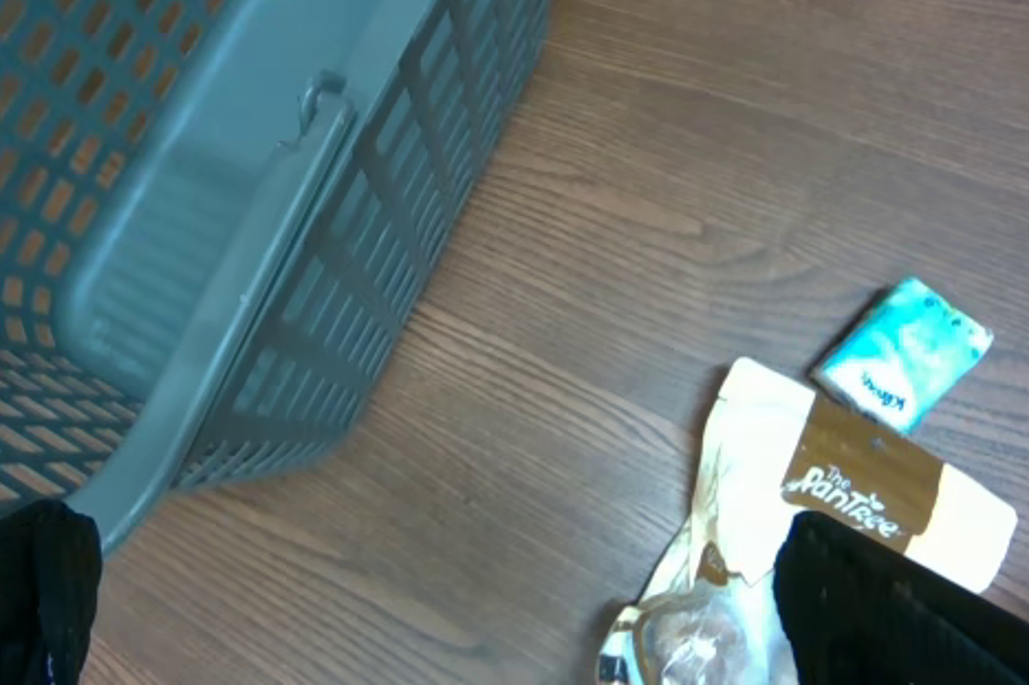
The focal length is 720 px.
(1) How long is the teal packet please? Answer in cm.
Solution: ~7.5 cm
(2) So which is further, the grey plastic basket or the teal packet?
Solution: the grey plastic basket
